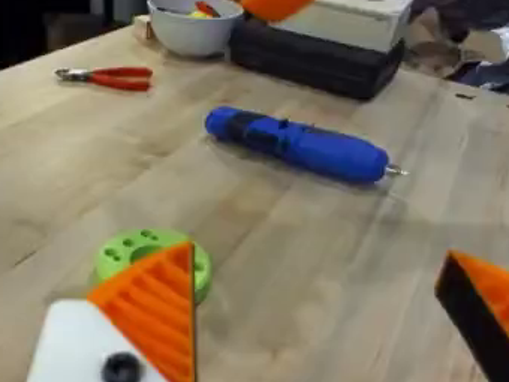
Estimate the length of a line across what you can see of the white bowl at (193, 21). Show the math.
Physical size ≈ 12.7 cm
Opposite edges: (151, 25), (234, 25)
Size in the image = 234 - 151 = 83 px
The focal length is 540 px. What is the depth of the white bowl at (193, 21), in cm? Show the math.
Distance = focal length * physical size / size in the image = 540 * 12.7 / 83 = 82.6 cm
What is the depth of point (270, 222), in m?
0.51
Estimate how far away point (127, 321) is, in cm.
15.7
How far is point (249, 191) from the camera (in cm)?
55.5
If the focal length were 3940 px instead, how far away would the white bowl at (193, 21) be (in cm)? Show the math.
Distance = focal length * physical size / size in the image = 3940 * 12.7 / 83 = 602.9 cm
